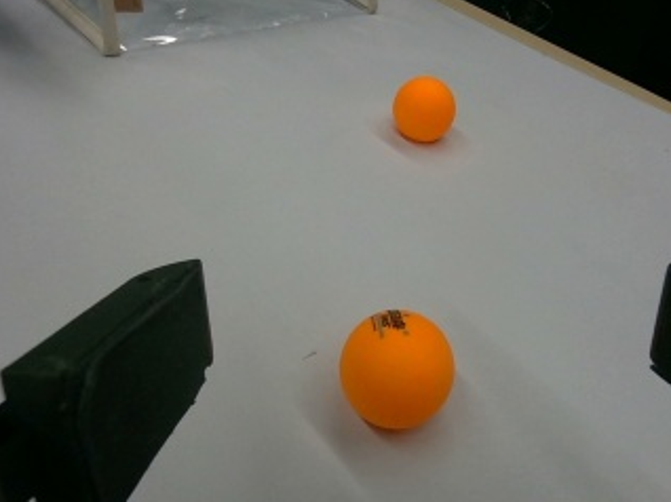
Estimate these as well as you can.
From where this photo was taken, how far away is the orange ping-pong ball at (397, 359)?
14.4 centimetres
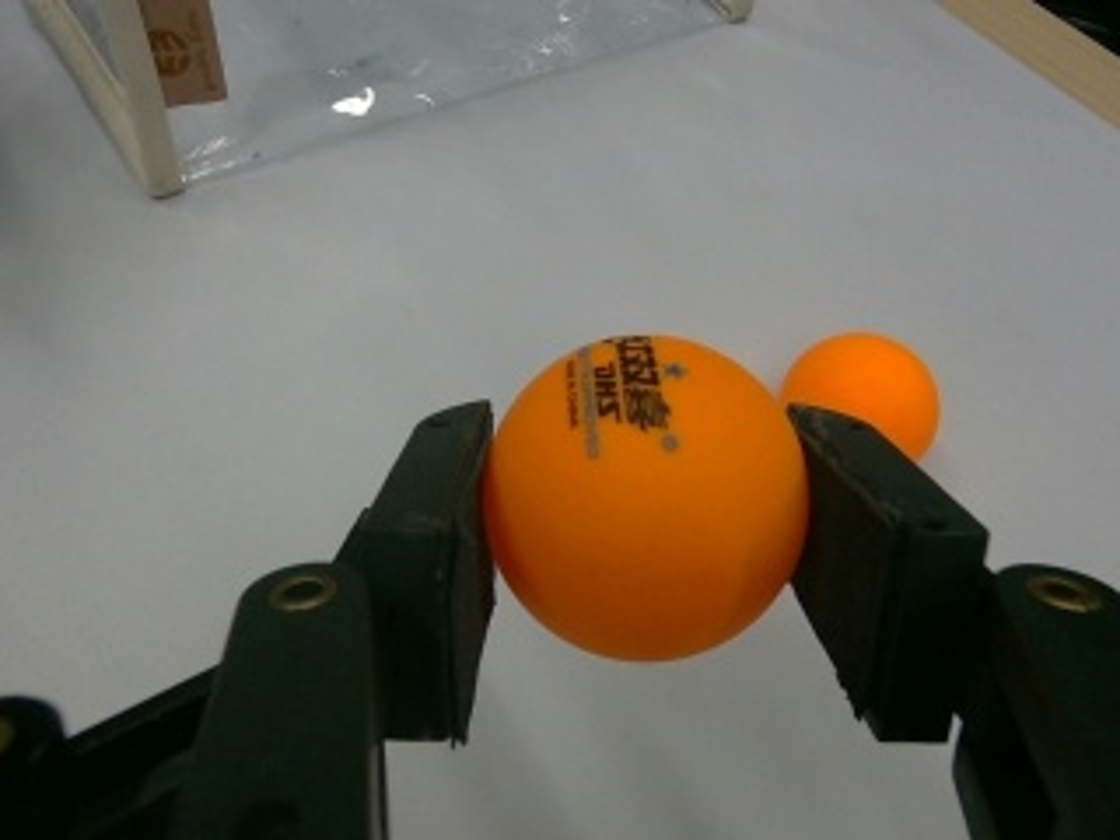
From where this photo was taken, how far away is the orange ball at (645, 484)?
6.5 centimetres
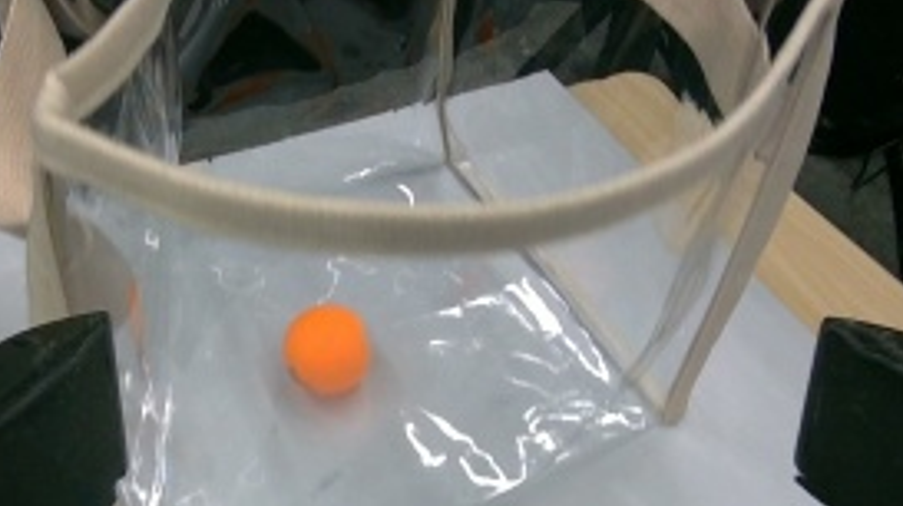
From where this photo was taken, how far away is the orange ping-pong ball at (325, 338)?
32.1 centimetres
